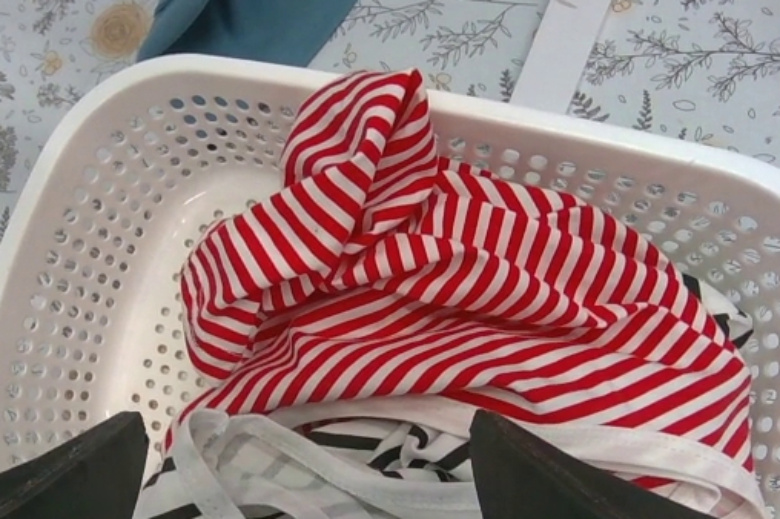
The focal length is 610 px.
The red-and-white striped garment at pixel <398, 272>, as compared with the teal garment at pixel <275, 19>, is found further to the right in the image.
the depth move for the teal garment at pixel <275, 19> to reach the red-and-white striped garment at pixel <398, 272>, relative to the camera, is closer
